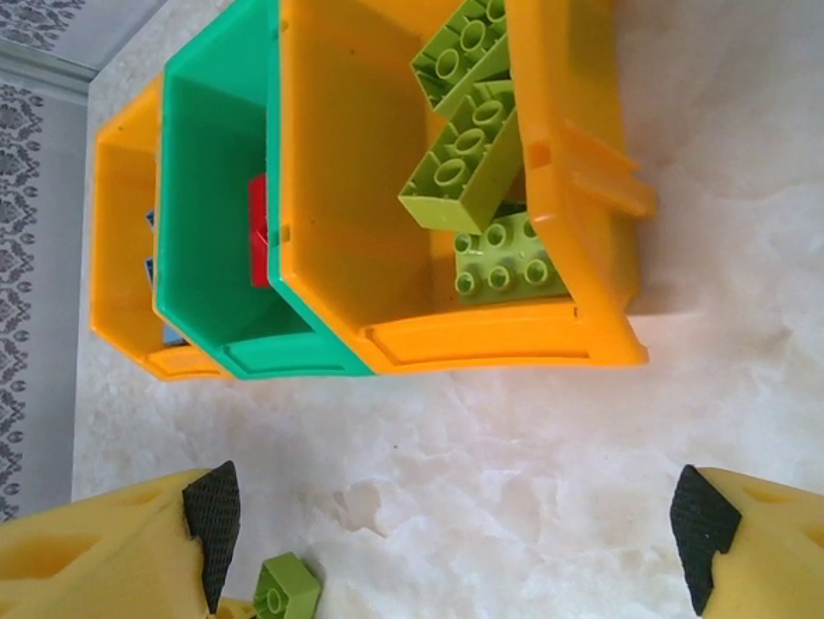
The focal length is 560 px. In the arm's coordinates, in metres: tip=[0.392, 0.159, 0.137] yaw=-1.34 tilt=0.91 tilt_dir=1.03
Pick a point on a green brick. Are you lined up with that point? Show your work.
Green brick: pixel (454, 193)
Spot straight below the gripper: (703, 427)
Error right in the picture ≈ -0.068 m
Error up in the picture ≈ 0.085 m
Picture right, in the arm's axes = (cos(yaw), sin(yaw)) = (cos(-1.34), sin(-1.34)) = (0.229, -0.973)
Picture up, in the arm's axes = (-sin(yaw), cos(yaw)) = (0.973, 0.229)
Move = error right * picture right + error up * picture up = -0.068 * (0.229, -0.973) + 0.085 * (0.973, 0.229) = (0.067, 0.086) m
Target = tip + move = (0.392, 0.159) + (0.067, 0.086) = (0.459, 0.245) m
Length of the move = sqrt(0.067^2 + 0.086^2) = 0.109 m
Lined up (within 0.02 m)? 0.109 >= 0.02, so no
